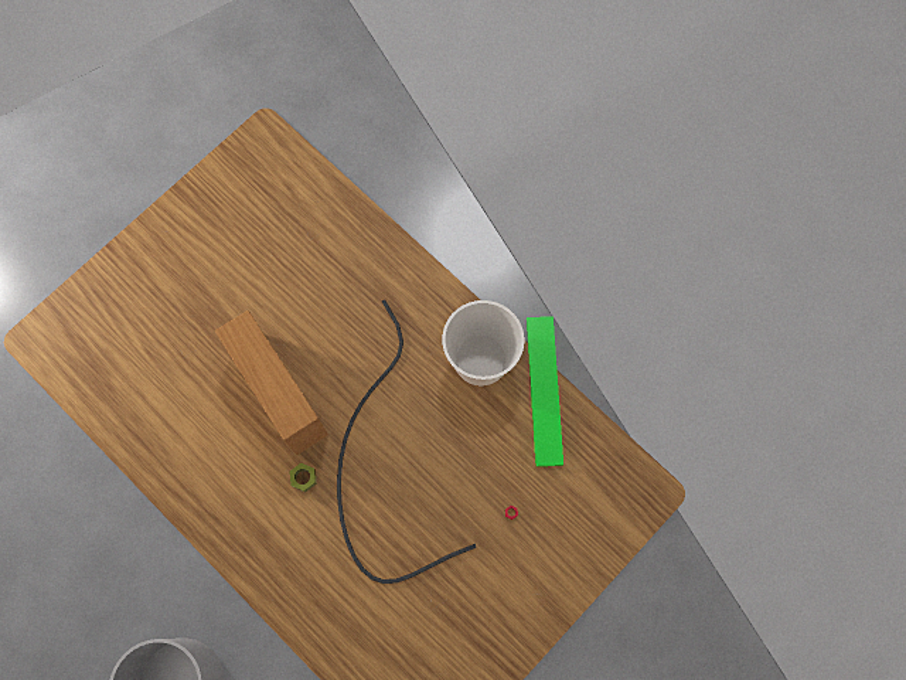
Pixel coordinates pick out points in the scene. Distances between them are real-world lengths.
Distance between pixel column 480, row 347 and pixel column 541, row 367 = 7 cm
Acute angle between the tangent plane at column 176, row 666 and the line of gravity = 90°
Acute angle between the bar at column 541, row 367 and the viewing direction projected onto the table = 3°
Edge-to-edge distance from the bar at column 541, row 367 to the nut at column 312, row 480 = 23 cm
